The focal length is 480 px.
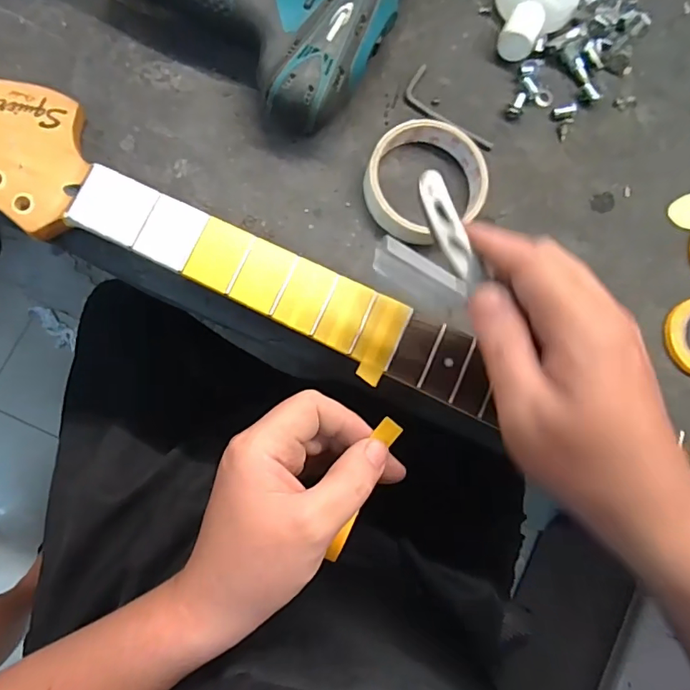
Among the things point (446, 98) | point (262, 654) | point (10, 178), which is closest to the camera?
point (262, 654)

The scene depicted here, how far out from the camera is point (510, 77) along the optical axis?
413mm

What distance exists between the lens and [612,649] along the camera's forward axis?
724 millimetres

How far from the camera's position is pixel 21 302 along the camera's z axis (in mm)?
996

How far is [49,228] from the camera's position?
302mm

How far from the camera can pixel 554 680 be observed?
2.548 ft

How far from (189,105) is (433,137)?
0.178m

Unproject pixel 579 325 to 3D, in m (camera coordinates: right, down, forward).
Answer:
(0.103, -0.007, 0.229)

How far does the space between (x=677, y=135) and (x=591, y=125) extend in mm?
70

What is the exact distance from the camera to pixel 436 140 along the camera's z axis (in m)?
0.382

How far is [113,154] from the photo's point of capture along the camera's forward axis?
13.24 inches

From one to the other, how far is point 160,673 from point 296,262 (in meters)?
0.254

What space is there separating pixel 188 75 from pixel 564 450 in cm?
35.0

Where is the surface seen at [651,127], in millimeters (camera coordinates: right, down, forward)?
(238, -168, 427)

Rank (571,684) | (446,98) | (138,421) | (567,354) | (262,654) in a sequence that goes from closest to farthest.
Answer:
(567,354)
(262,654)
(446,98)
(138,421)
(571,684)

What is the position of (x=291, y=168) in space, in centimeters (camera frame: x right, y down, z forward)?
(-4.1, -12.5, 36.0)

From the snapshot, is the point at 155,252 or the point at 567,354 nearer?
the point at 567,354

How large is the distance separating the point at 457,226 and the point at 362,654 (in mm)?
262

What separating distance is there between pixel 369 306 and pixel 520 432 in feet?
0.408

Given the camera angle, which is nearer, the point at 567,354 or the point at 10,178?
the point at 567,354

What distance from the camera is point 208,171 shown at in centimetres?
34.8

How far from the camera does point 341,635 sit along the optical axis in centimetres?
30.4
